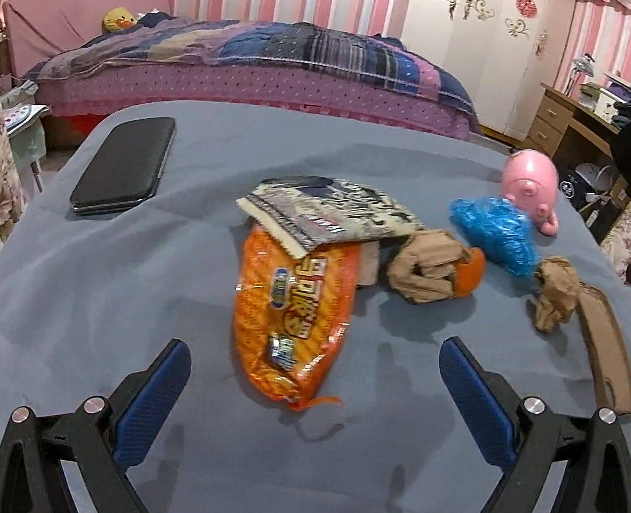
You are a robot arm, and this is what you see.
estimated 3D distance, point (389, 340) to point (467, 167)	27.6cm
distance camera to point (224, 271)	18.2cm
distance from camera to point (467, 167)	33.7cm
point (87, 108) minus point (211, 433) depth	85.0cm
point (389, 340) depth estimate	16.6cm
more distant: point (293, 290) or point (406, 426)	Point (293, 290)
